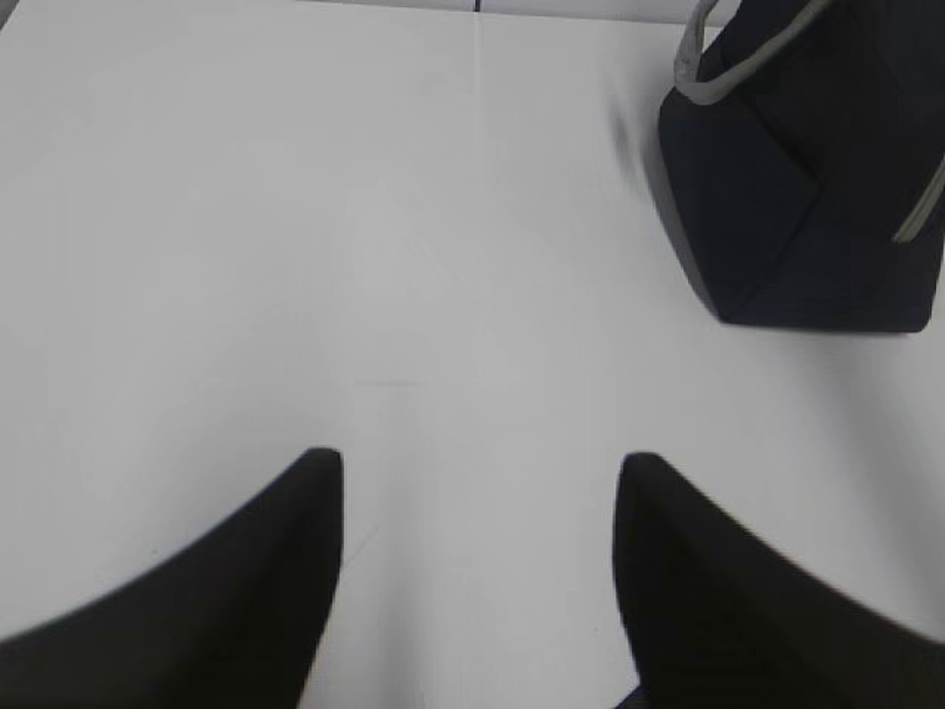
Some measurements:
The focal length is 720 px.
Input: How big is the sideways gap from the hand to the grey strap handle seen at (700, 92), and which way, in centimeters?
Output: right: 14.8 cm
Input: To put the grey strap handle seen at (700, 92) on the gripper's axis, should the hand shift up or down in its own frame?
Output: up
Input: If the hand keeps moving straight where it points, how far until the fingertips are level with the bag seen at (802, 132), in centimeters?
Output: approx. 33.1 cm
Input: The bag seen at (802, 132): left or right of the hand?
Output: right
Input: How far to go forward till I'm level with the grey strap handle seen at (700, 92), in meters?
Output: approx. 0.414 m
